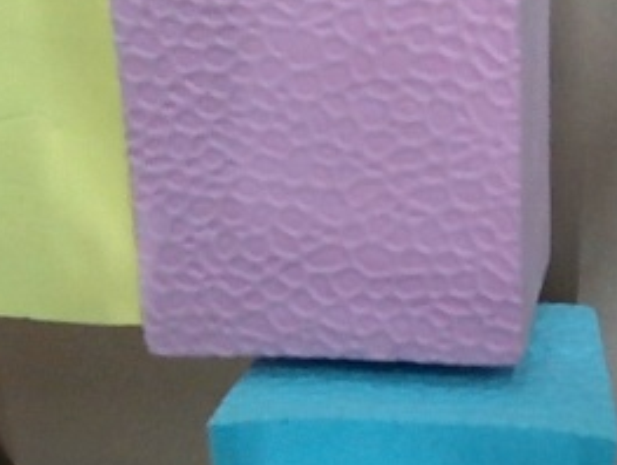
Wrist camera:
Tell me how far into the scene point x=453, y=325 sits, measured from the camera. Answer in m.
0.132 m
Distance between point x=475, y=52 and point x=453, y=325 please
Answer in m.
0.039 m
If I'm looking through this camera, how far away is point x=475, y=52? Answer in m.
0.121 m
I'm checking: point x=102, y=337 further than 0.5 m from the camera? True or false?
false
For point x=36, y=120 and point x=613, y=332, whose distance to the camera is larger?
point x=613, y=332
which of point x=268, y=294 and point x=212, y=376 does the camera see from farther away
point x=212, y=376
